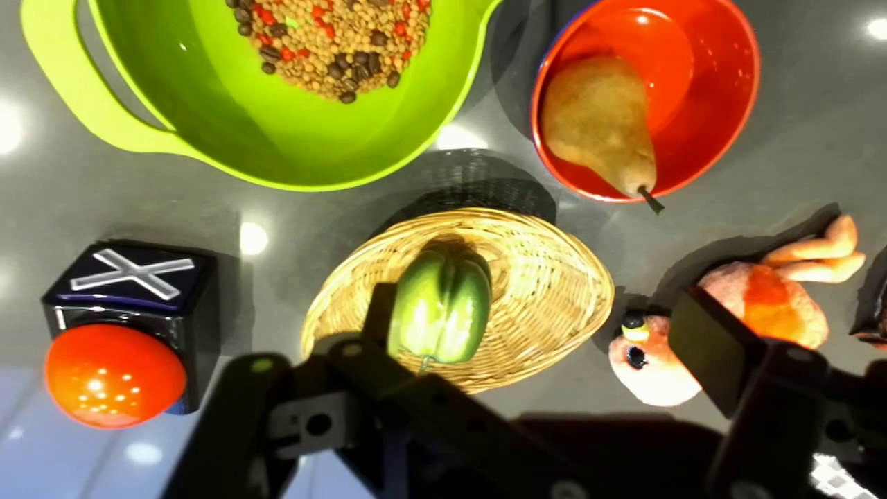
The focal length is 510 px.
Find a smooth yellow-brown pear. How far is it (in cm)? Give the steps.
Location: (599, 121)
Opposite edges: (546, 146), (648, 131)
Apparent span = √((648 − 546)² + (146 − 131)²) = 103 px
Real span ≈ 6.1 cm
Distance from the camera = focal length × real span / apparent span = 510 × 6.1 / 103 = 30.2 cm
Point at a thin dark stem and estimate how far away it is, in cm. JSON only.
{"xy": [650, 199], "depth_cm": 28.7}
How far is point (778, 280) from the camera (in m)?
0.413
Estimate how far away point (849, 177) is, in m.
0.426
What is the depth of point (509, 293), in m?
0.448
